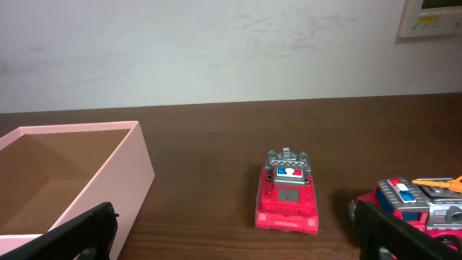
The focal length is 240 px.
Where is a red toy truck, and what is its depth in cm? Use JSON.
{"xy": [286, 199], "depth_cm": 24.7}
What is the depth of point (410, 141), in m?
0.412
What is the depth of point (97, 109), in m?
0.658
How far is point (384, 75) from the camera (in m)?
0.574
